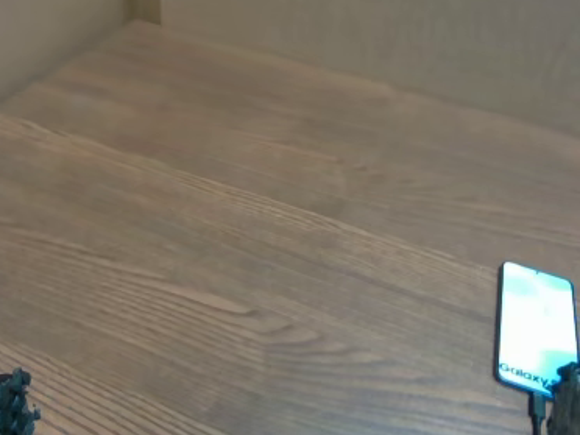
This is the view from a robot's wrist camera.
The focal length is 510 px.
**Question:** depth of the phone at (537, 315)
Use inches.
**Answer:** 20.2 in.

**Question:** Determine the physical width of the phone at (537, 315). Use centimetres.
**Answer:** 8.0 cm.

